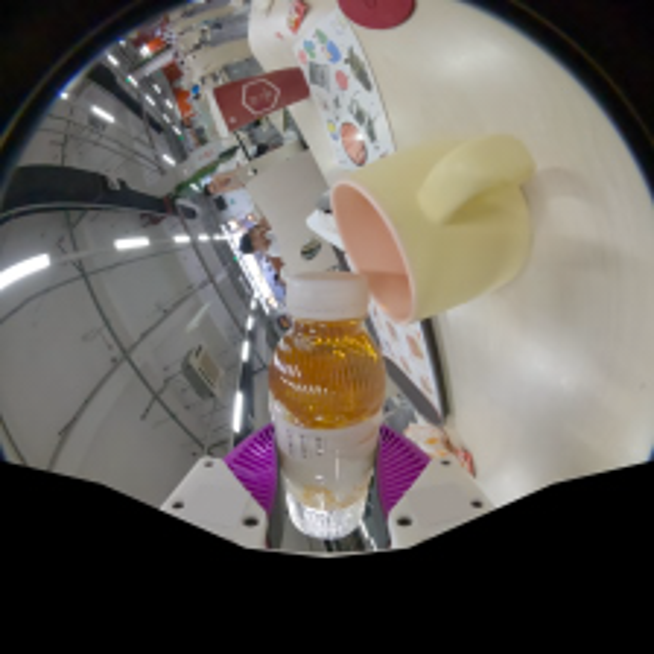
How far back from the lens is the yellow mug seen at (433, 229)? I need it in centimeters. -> around 8.4 centimetres
